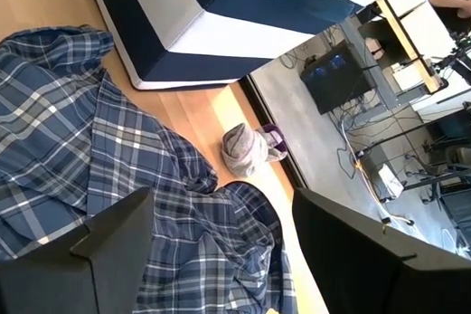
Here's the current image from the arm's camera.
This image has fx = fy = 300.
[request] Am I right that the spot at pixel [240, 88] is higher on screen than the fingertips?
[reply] Yes
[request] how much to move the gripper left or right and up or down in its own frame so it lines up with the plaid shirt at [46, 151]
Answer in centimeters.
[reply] Left 12.9cm and down 2.4cm
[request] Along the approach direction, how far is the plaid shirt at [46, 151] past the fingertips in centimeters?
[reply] 11.4cm
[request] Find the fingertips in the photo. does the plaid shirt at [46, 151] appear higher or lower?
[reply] Higher
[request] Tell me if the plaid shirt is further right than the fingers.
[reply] No
